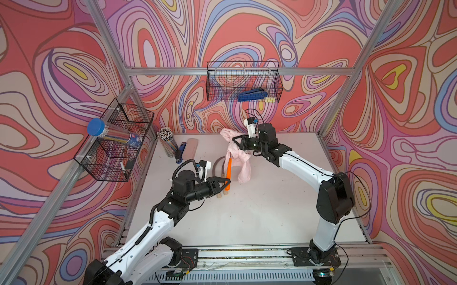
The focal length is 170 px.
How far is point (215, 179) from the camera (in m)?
0.671
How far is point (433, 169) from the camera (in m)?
0.567
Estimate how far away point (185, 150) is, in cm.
110.4
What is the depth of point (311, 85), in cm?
100.1
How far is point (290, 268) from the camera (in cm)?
73.3
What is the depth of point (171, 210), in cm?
55.1
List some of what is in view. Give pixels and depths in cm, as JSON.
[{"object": "clear tube blue cap", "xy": [96, 126], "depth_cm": 63.5}, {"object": "cup of pencils", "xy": [165, 135], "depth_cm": 96.6}, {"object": "aluminium rail", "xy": [257, 265], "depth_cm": 74.2}, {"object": "blue tool in basket", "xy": [256, 94], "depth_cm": 92.7}, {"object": "yellow item in basket", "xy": [268, 99], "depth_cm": 85.7}, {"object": "blue stapler", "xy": [182, 144], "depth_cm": 111.6}]
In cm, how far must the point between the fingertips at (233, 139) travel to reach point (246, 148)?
10.6
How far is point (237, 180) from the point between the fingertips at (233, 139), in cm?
21.1
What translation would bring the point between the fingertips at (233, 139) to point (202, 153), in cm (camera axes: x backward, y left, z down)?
-27.1, 19.1, 7.1
